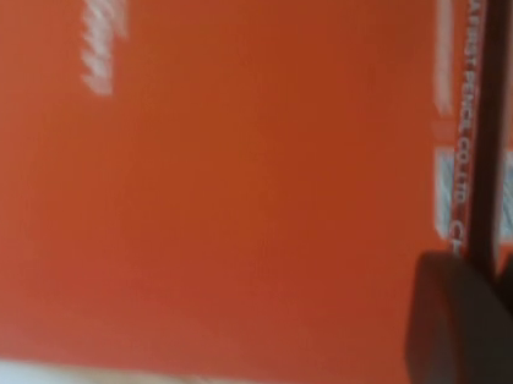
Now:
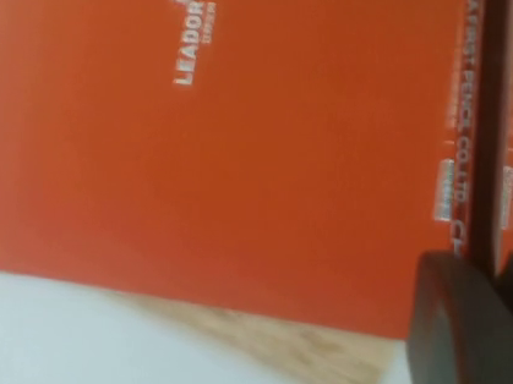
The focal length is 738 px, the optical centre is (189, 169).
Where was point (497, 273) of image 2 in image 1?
on the gripper
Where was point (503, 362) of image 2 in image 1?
on the gripper
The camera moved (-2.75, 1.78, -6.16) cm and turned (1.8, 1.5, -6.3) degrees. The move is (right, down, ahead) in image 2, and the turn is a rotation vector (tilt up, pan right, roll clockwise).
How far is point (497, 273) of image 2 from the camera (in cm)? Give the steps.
In image 1: it moves with the camera, so can't triangulate
Estimated depth ~ 10.3 cm
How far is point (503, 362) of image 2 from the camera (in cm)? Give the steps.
In image 1: it moves with the camera, so can't triangulate
Estimated depth ~ 7.7 cm
